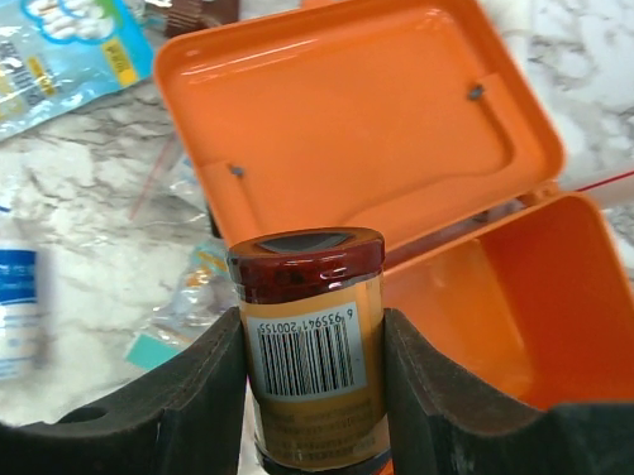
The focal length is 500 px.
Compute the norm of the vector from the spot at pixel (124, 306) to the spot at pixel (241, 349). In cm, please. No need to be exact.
Approximately 25 centimetres
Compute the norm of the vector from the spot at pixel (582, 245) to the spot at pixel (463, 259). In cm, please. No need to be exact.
Approximately 11 centimetres
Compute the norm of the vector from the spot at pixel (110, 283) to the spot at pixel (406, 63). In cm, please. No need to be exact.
Approximately 25 centimetres
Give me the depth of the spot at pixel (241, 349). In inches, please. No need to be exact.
Approximately 5 inches
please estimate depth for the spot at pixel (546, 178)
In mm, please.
Approximately 300 millimetres
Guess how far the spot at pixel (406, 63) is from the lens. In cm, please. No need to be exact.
Approximately 33 centimetres
